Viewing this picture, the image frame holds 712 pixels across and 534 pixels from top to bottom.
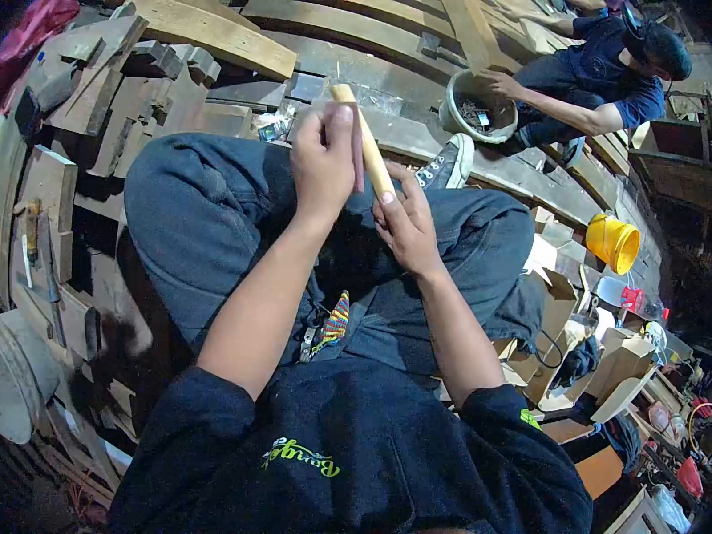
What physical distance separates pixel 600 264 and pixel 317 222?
158.6 centimetres

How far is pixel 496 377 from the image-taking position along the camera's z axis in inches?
13.28

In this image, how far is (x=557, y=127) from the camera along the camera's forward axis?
2.668ft

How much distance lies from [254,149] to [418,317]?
1.078 feet

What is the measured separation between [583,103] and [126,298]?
1648 mm

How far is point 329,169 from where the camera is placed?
0.26m

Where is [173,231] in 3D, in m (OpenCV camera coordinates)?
(-0.196, -0.040, 0.247)

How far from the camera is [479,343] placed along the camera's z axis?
13.23 inches

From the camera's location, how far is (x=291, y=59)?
2.365ft

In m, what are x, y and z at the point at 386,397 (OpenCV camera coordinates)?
(0.038, 0.159, 0.307)

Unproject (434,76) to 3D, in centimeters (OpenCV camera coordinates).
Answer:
(30.8, -74.6, 85.2)

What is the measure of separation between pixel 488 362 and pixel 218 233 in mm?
381

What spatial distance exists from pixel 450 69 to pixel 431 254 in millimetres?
914

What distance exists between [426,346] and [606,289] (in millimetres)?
838

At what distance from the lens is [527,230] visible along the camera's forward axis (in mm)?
341

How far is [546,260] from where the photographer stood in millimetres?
594

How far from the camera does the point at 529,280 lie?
503 millimetres

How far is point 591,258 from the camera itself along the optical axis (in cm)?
100.8
